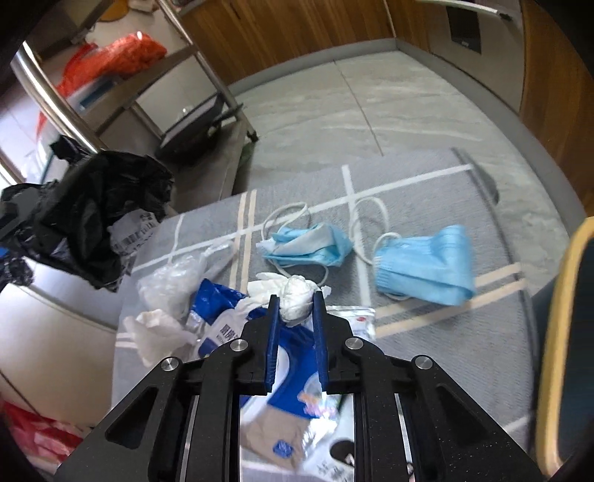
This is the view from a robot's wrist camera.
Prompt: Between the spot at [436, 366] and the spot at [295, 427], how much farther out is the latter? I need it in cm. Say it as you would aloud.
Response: four centimetres

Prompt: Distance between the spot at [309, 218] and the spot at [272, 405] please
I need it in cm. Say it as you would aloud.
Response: seventeen centimetres

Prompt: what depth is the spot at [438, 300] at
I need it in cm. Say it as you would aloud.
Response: twelve centimetres

